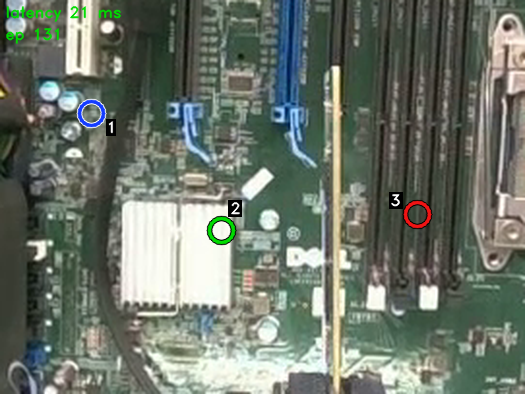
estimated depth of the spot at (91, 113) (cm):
31
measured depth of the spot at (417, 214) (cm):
31
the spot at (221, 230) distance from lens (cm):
31
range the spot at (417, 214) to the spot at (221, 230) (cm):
8
